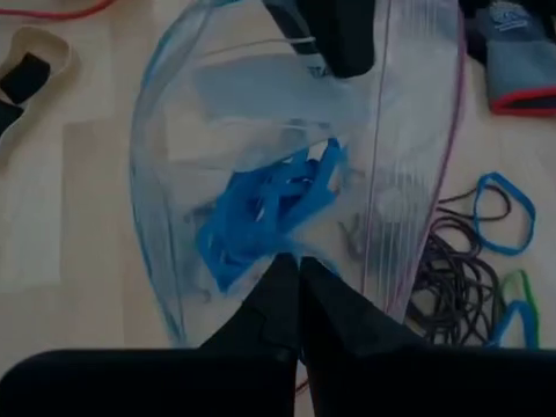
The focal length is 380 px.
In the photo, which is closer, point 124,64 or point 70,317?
point 70,317

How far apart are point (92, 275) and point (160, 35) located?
0.765ft

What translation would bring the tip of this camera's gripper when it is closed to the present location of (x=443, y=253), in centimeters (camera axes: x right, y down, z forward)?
(11.5, 1.3, 17.1)

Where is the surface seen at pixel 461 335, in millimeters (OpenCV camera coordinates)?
(124, 86, 260)

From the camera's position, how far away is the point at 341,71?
93 mm

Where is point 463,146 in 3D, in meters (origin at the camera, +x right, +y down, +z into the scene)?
(0.156, -0.052, 0.325)

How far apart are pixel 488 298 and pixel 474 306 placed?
0.01m

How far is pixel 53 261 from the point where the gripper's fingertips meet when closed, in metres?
0.23

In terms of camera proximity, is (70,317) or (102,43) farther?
(102,43)

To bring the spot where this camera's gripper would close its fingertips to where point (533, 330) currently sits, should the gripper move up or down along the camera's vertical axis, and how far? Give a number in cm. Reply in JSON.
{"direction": "down", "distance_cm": 6.5}

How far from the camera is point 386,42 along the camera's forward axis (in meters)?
0.11

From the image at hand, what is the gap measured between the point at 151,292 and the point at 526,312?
263 mm

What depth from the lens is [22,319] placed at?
0.24 meters

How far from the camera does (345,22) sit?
0.282 feet

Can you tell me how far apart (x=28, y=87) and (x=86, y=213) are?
0.414 ft

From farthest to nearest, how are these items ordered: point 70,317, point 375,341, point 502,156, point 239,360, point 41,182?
1. point 502,156
2. point 41,182
3. point 70,317
4. point 375,341
5. point 239,360

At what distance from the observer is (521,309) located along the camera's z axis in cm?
27.2

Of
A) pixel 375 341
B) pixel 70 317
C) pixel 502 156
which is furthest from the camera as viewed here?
pixel 502 156

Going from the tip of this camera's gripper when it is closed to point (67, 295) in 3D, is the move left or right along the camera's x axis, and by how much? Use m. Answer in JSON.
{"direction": "left", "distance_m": 0.150}

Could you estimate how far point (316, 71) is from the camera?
9.9 centimetres

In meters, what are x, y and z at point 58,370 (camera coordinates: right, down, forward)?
(-0.021, 0.015, 0.034)

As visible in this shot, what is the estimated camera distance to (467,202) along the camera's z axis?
0.995 feet

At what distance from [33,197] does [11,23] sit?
0.20 meters

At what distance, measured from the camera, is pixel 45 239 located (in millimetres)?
267

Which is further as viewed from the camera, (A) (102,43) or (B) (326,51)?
(A) (102,43)

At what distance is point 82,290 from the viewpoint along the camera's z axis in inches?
10.02

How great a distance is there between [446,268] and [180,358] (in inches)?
10.87
